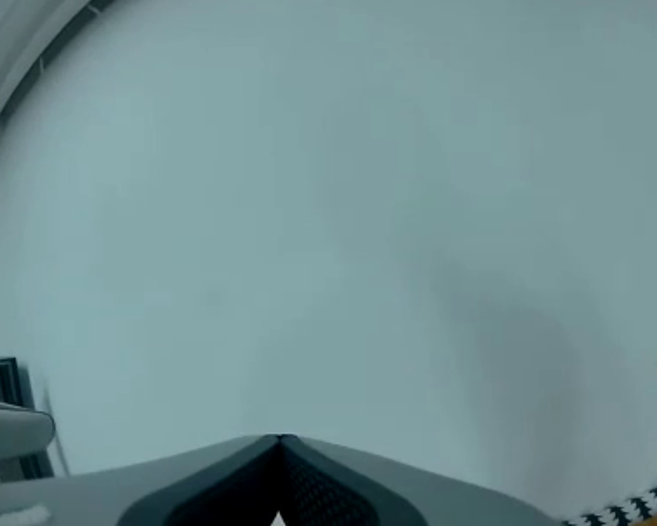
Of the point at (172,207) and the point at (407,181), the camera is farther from the point at (172,207).
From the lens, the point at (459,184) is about forty centimetres away.
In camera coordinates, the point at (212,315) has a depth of forty-six centimetres.
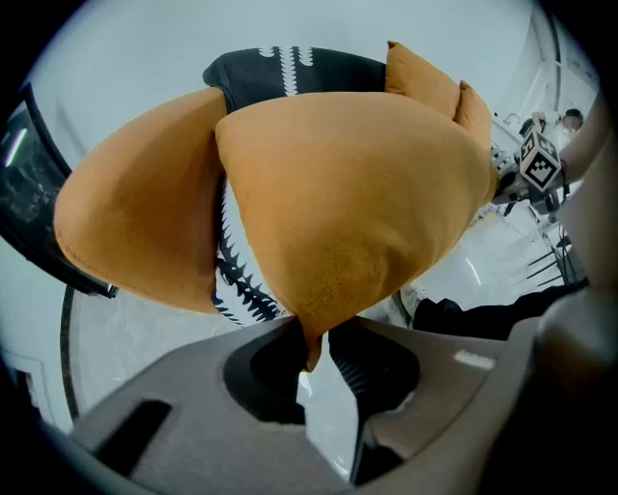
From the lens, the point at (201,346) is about five centimetres away.
